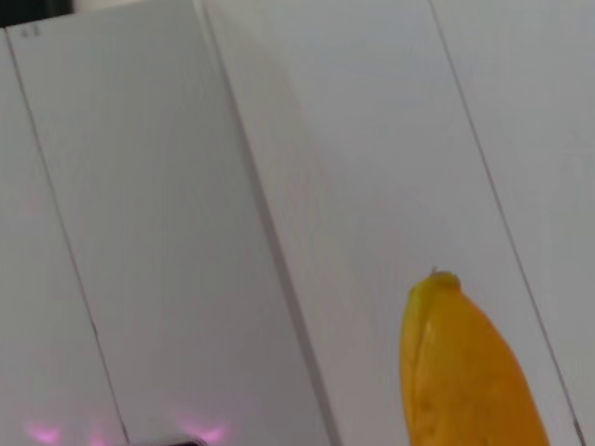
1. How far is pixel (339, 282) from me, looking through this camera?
The camera is 1.124m from pixel (339, 282).
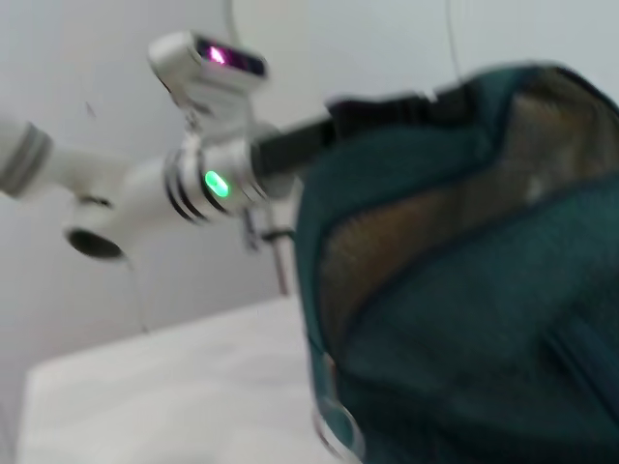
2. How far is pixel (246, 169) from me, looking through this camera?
The camera is 0.397m from pixel (246, 169).
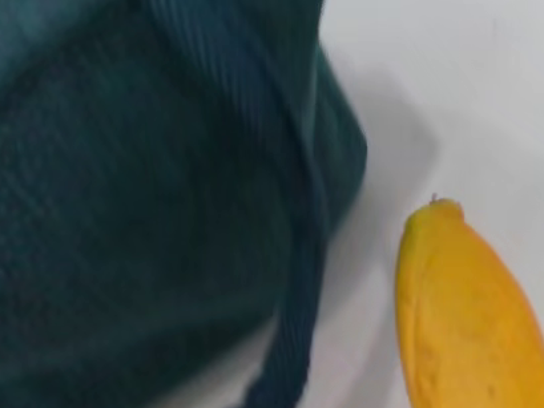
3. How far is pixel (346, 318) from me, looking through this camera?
The camera is 0.325m from pixel (346, 318).
